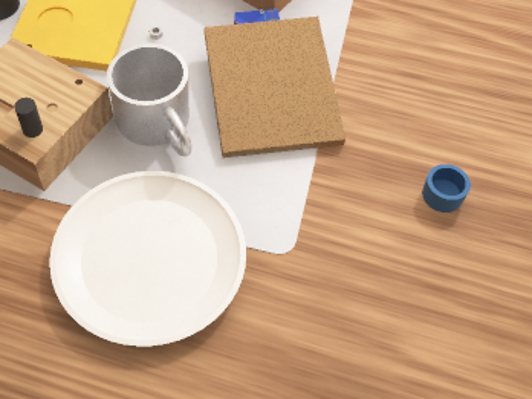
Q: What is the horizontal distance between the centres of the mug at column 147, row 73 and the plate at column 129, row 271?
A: around 157 millimetres
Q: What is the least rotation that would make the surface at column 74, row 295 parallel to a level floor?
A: around 29 deg
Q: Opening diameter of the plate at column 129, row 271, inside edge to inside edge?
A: around 156 millimetres
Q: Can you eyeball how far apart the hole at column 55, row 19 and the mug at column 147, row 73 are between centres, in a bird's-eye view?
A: around 162 millimetres
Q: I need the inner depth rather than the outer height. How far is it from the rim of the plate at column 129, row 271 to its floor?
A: around 11 millimetres
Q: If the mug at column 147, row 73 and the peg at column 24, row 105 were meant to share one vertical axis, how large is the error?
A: around 113 millimetres
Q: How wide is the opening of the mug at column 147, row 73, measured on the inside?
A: around 65 millimetres
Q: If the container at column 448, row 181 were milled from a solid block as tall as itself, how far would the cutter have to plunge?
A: around 18 millimetres
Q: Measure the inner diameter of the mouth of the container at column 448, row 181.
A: around 30 millimetres
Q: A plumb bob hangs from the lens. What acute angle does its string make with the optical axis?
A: around 32 deg
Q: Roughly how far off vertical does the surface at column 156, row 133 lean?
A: around 1 deg
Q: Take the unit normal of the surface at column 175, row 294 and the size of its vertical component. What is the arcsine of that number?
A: around 90 deg
